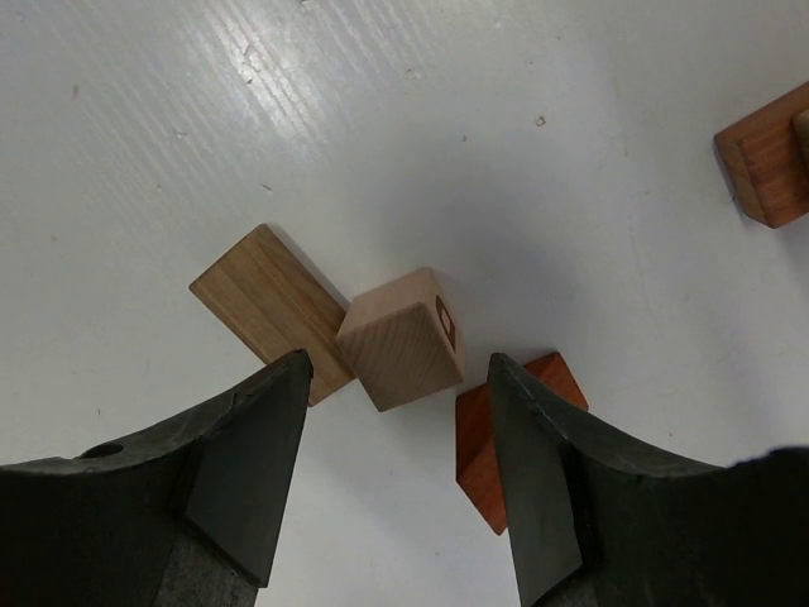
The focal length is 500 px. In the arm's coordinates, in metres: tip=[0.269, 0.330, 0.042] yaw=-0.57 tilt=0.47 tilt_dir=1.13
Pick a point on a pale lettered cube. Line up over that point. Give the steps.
Pale lettered cube: pixel (401, 339)
Where the gripper would land: (396, 362)
Gap right in the picture ≈ 0.002 m
Gap up in the picture ≈ 0.010 m
Picture right, in the arm's axes = (cos(yaw), sin(yaw)) = (cos(-0.57), sin(-0.57)) = (0.842, -0.540)
Picture up, in the arm's axes = (-sin(yaw), cos(yaw)) = (0.540, 0.842)
Move = gap right · picture right + gap up · picture up = 0.002 · (0.842, -0.540) + 0.010 · (0.540, 0.842) = (0.007, 0.007) m
Target = tip + move = (0.269, 0.330) + (0.007, 0.007) = (0.276, 0.337) m
Length of the move = √(0.007² + 0.007²) = 0.010 m
Lined up already (within 0.02 m)? 0.010 < 0.02, so yes
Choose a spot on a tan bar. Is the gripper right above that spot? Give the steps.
Tan bar: pixel (268, 310)
Where the gripper would land: (396, 362)
Gap right in the picture ≈ -0.043 m
Gap up in the picture ≈ 0.009 m
Picture right, in the arm's axes = (cos(yaw), sin(yaw)) = (cos(-0.57), sin(-0.57)) = (0.842, -0.540)
Picture up, in the arm's axes = (-sin(yaw), cos(yaw)) = (0.540, 0.842)
Move = gap right · picture right + gap up · picture up = -0.043 · (0.842, -0.540) + 0.009 · (0.540, 0.842) = (-0.031, 0.031) m
Target = tip + move = (0.269, 0.330) + (-0.031, 0.031) = (0.238, 0.361) m
Length of the move = √((-0.031)² + 0.031²) = 0.044 m
Lined up (within 0.02 m)? 0.044 ≥ 0.02, so no
